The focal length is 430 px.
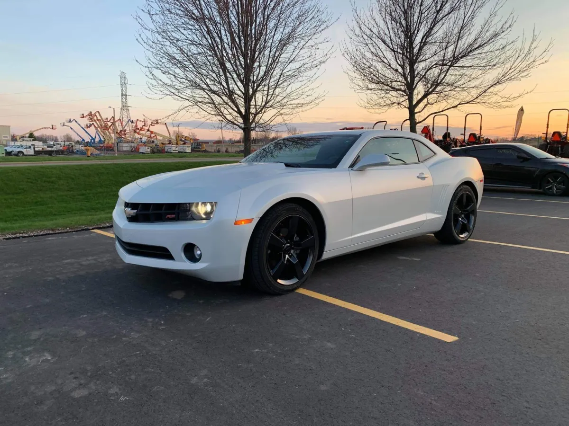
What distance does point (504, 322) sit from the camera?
3166mm

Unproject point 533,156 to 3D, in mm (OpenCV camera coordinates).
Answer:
(6818, -1540, 11766)

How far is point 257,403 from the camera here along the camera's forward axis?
2.18 meters

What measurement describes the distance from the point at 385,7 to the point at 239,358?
13.9 meters

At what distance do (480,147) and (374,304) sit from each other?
1073cm

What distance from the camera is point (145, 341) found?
287 cm

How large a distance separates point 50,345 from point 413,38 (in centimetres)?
1383

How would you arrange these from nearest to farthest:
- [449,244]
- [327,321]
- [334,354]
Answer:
[334,354] → [327,321] → [449,244]

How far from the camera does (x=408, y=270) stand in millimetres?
4512

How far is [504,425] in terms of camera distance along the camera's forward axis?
2.00 m

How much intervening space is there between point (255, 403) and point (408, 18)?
14.0 meters

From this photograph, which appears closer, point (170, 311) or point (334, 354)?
point (334, 354)

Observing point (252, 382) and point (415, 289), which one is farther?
point (415, 289)

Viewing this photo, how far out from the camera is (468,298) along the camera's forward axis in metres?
3.66

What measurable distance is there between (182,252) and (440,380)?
2.04m

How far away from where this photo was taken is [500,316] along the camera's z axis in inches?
128

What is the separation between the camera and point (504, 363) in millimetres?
2561

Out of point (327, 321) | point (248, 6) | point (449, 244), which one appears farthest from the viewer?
point (248, 6)

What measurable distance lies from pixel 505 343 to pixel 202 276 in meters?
2.21

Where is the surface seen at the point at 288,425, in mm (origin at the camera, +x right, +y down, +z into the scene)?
(17, 996, 2006)

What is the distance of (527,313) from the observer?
3332mm

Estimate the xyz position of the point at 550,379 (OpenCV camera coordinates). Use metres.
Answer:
(1.48, 0.93, 2.38)
